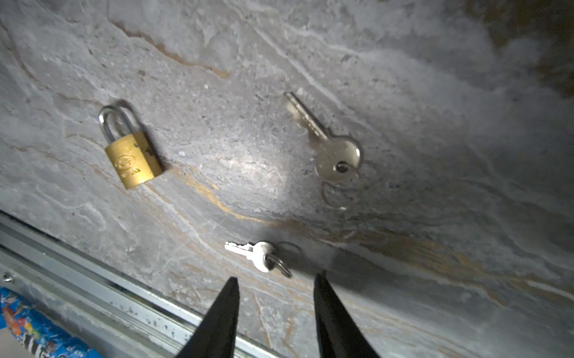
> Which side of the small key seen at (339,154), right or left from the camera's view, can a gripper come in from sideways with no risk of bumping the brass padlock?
Right.
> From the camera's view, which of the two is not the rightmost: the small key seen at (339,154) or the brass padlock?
The brass padlock.
